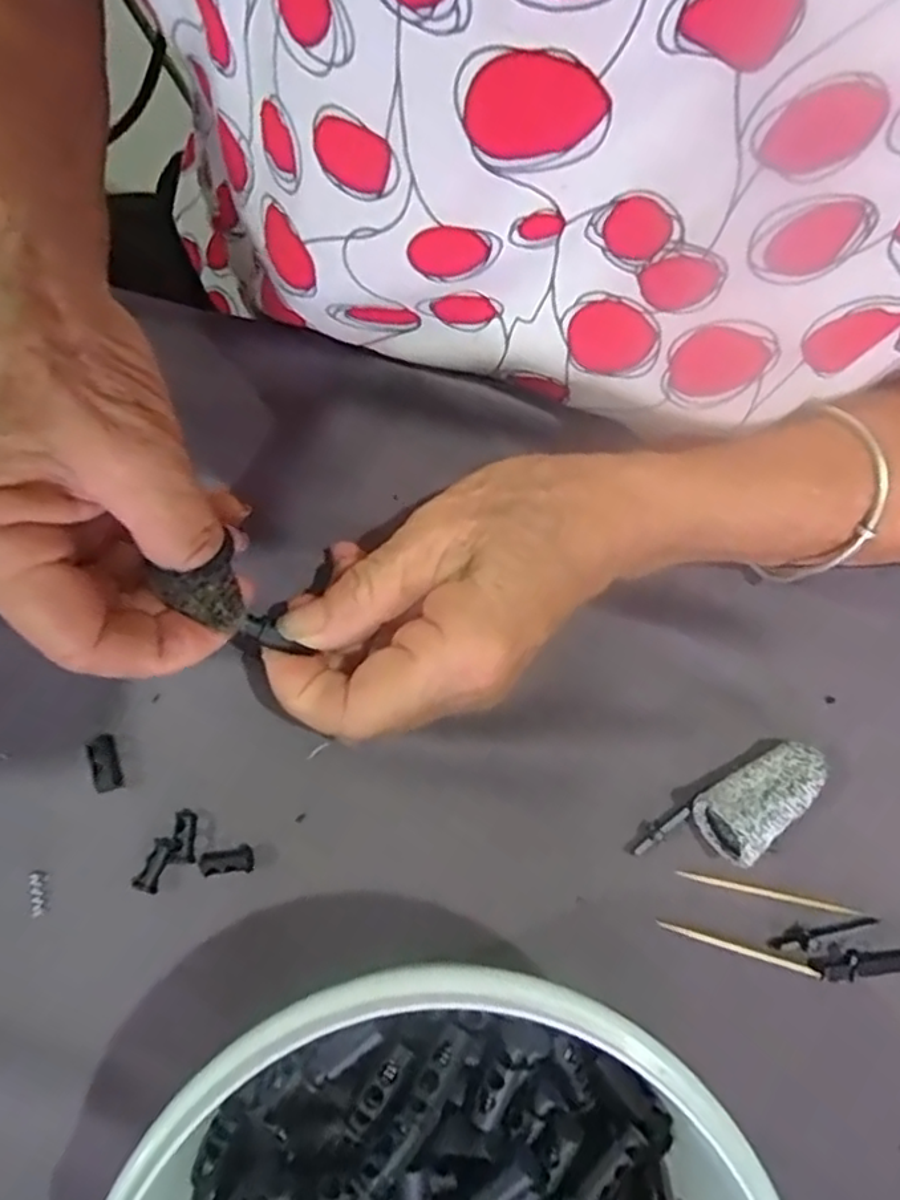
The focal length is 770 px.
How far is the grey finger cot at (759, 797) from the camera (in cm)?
25.8
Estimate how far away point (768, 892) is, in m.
0.261
